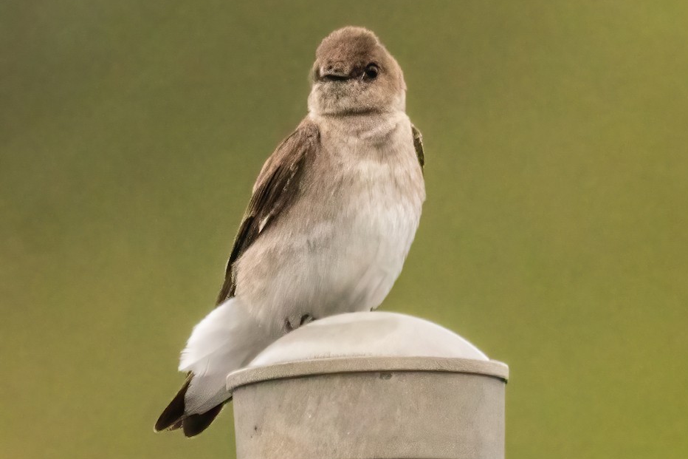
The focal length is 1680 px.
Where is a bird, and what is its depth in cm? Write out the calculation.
Location: (314, 222)
Opposite edges: (193, 434), (398, 66)
Size in the image = √((398 - 193)² + (434 - 66)²) = 421 px
Physical size ≈ 12.3 cm
Depth = focal length · physical size / size in the image = 1680 · 12.3 / 421 = 49.1 cm
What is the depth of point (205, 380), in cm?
47.8
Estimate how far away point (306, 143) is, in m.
0.495
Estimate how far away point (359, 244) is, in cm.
48.0
